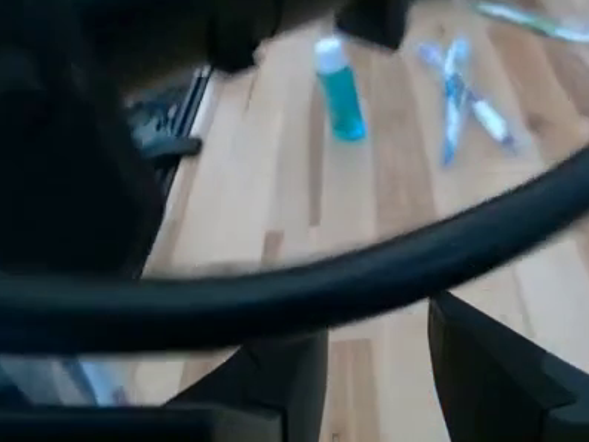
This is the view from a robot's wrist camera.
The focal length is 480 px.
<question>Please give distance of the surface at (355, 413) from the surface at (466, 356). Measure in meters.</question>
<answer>0.211 meters</answer>
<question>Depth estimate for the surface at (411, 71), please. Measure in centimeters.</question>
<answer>49.6 centimeters</answer>
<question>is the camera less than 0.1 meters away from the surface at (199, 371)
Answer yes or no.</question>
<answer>No</answer>
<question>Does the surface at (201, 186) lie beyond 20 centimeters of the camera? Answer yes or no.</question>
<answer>Yes</answer>
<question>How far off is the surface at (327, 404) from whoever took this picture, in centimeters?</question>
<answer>27.7 centimeters</answer>
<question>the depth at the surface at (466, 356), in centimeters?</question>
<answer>7.6 centimeters</answer>
